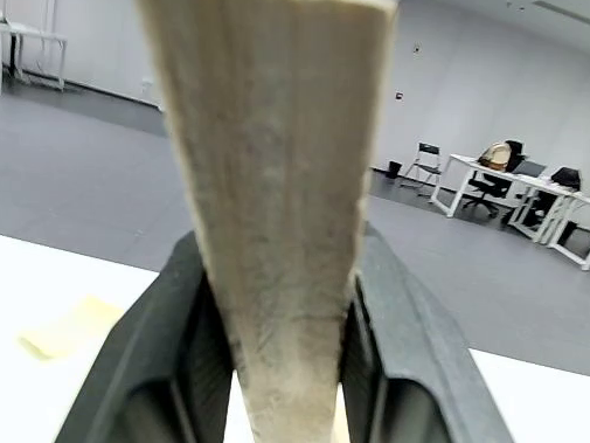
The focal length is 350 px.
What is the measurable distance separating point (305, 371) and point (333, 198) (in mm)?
39

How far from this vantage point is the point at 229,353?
72 mm

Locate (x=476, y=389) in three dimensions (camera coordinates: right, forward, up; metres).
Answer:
(0.027, 0.052, -0.025)

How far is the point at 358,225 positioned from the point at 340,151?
0.013 meters

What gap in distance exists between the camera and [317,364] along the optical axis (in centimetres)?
7.0

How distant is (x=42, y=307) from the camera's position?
0.403 meters

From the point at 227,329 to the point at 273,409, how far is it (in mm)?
28

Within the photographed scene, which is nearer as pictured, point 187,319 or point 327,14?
point 327,14

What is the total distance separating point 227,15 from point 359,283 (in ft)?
0.147

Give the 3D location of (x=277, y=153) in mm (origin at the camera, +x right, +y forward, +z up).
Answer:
(-2, 49, 9)

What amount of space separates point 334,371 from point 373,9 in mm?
62

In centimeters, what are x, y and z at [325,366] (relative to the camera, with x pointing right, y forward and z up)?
(0.6, 7.0, -2.8)

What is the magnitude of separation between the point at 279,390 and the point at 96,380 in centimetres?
3.6

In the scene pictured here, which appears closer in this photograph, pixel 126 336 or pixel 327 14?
pixel 327 14

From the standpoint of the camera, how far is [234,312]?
63 millimetres

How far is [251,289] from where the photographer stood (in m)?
0.060

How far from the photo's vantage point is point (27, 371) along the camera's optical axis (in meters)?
0.333

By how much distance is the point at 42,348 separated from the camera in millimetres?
358

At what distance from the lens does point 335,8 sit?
38mm

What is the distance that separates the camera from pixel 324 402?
0.259 ft
